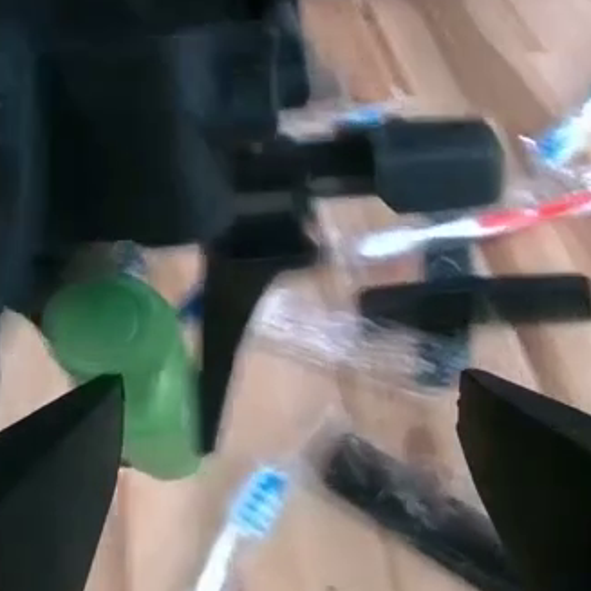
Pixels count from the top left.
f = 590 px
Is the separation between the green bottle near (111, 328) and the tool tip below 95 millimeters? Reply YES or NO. YES
